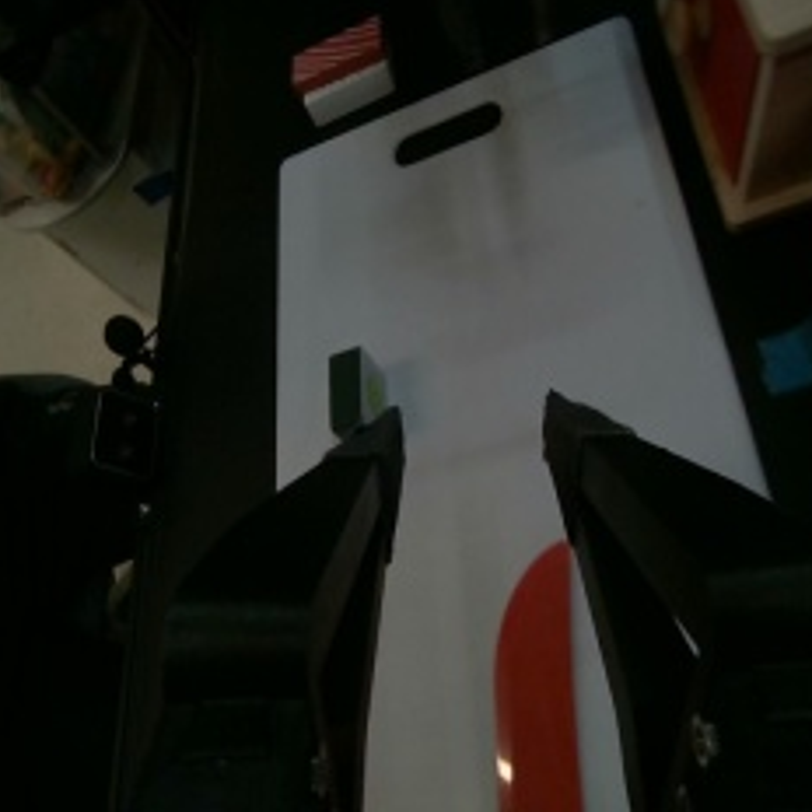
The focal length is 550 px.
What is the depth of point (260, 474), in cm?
35.9
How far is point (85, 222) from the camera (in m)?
0.87
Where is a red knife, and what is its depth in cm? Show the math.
Position in the image: (558, 670)
Edge pixels: (493, 678), (570, 675)
Apparent span = √((570 - 493)² + (678 - 675)²) = 77 px
Actual span ≈ 3.8 cm
Depth = focal length × actual span / apparent span = 550 × 3.8 / 77 = 27.1 cm
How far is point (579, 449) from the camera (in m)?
0.12
